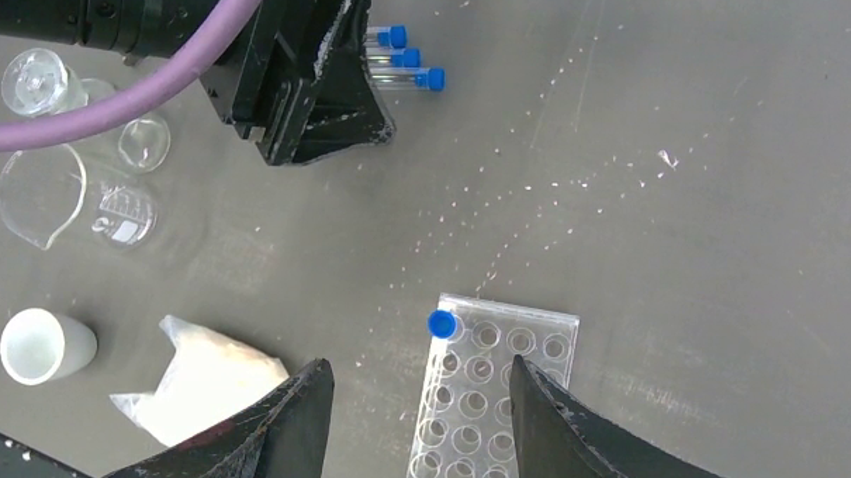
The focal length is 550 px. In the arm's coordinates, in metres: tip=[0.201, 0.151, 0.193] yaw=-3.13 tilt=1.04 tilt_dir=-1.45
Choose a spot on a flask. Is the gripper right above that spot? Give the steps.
Flask: pixel (40, 80)
Where the gripper would land: (477, 377)
Gap right in the image: about -0.227 m
Gap up in the image: about 0.156 m
Image right, in the arm's axes = (cos(yaw), sin(yaw)) = (cos(-3.13), sin(-3.13)) = (-1.000, -0.012)
Image up, in the arm's axes = (-sin(yaw), cos(yaw)) = (0.012, -1.000)
Move = gap right * image right + gap up * image up = -0.227 * (-1.000, -0.012) + 0.156 * (0.012, -1.000) = (0.229, -0.153) m
Goal = tip + move = (0.201, 0.151) + (0.229, -0.153) = (0.430, -0.002) m
Distance to move = sqrt(0.229^2 + (-0.153)^2) = 0.275 m
Lined up (within 0.02 m)? 0.275 >= 0.02, so no
